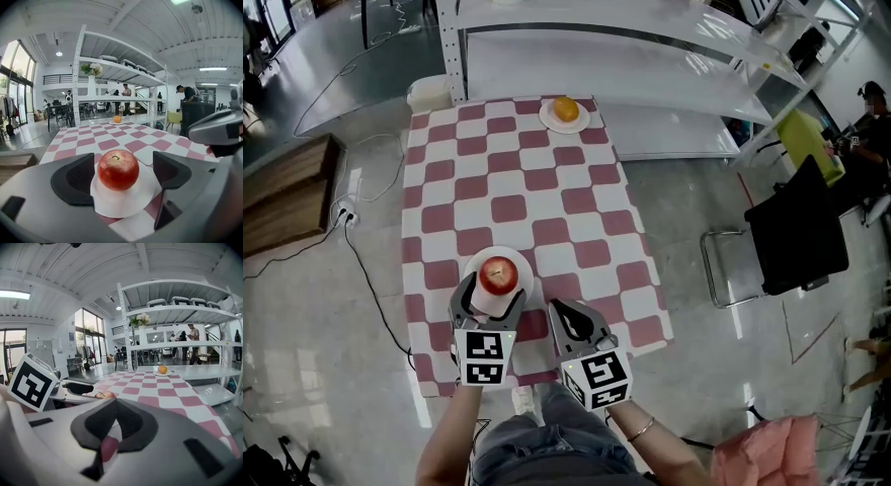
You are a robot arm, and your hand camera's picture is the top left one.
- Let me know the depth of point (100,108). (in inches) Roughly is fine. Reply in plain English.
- Measured from the camera, point (100,108) is 232 in away.
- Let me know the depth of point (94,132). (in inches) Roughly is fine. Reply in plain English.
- Measured from the camera, point (94,132) is 17 in away.
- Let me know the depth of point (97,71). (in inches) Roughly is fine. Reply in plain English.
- Measured from the camera, point (97,71) is 26 in away.
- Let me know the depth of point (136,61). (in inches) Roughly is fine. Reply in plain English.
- Measured from the camera, point (136,61) is 50 in away.
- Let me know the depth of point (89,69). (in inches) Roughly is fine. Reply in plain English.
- Measured from the camera, point (89,69) is 25 in away.
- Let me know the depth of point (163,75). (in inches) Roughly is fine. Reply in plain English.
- Measured from the camera, point (163,75) is 173 in away.
